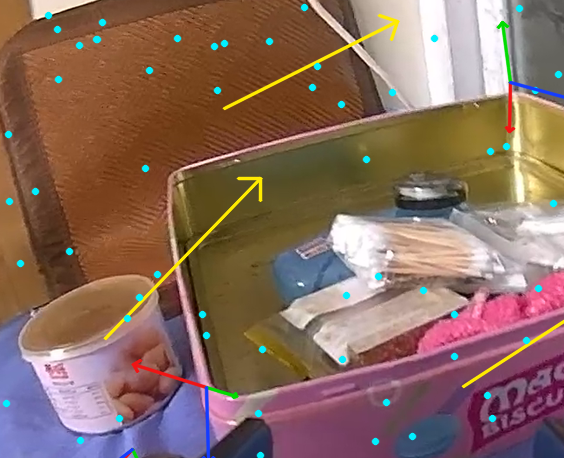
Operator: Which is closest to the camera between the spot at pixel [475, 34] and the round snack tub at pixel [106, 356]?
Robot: the round snack tub at pixel [106, 356]
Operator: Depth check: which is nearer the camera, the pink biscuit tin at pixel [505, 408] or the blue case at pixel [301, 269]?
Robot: the pink biscuit tin
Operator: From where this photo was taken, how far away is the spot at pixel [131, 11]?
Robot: 554mm
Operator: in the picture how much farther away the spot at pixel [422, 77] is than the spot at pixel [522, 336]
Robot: 495mm
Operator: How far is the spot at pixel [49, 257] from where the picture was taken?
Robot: 563mm
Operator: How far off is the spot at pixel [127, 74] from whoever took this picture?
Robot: 558mm
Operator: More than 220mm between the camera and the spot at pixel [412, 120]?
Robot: yes
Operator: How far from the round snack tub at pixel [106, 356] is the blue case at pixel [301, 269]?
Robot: 126mm
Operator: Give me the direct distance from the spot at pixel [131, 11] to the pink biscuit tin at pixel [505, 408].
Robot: 468mm
